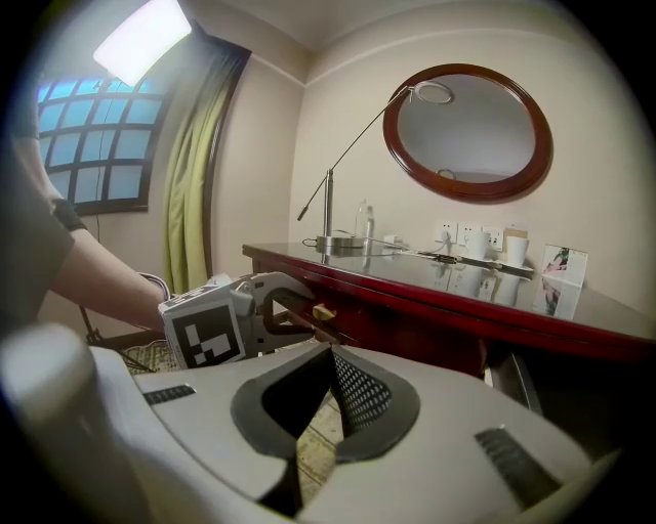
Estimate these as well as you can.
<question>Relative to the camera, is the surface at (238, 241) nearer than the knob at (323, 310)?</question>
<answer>No.</answer>
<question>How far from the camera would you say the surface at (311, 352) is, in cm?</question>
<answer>9.7 cm.</answer>
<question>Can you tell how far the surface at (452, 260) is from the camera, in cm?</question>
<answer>38.1 cm.</answer>
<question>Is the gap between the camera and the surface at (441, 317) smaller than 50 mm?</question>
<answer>No.</answer>
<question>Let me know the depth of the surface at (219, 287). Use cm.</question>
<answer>12.7 cm.</answer>
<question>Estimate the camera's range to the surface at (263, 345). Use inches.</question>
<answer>7.2 in.</answer>
